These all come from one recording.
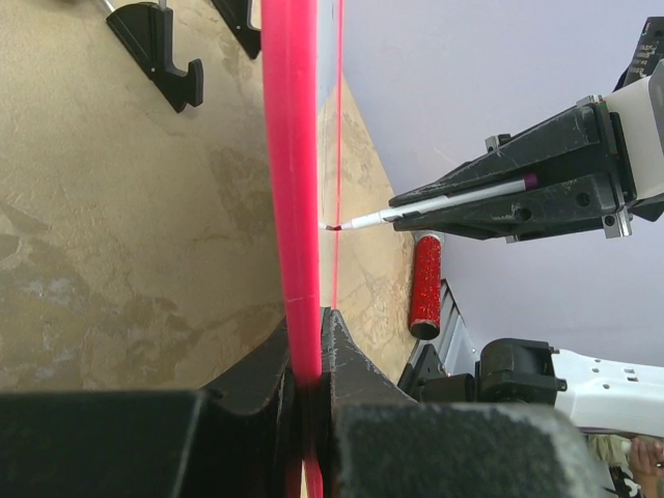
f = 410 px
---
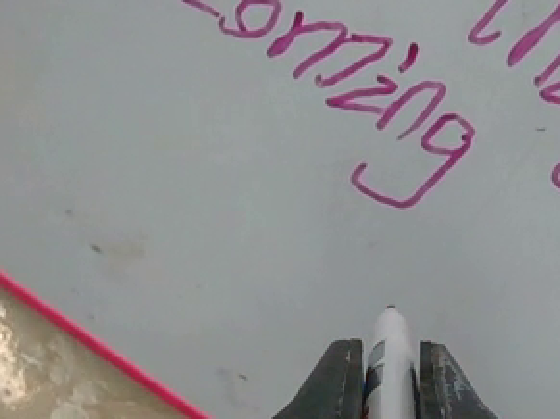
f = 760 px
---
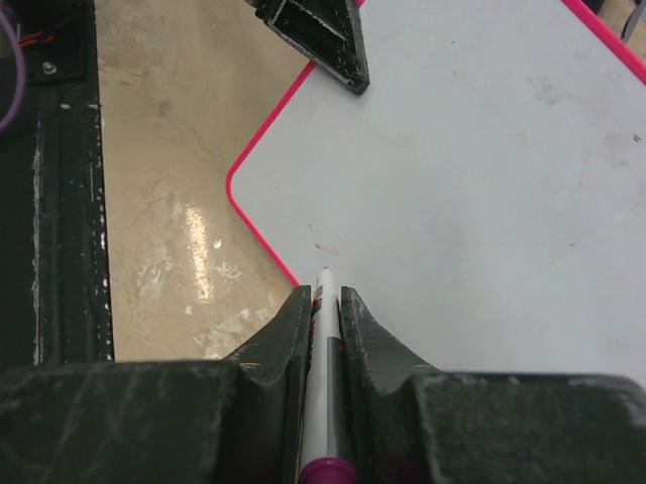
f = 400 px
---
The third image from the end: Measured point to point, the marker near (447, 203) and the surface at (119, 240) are 19.4 centimeters apart.
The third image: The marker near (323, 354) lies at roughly 10.5 centimeters from the camera.
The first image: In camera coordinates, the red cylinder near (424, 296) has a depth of 56.2 centimeters.
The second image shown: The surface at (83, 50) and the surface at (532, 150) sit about 16.5 centimeters from each other.
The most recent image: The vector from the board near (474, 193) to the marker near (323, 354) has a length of 19.6 centimeters.
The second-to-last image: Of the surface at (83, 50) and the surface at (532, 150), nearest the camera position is the surface at (532, 150).
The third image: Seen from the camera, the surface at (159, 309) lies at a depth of 37.7 centimeters.
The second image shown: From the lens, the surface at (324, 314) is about 28.9 centimeters away.
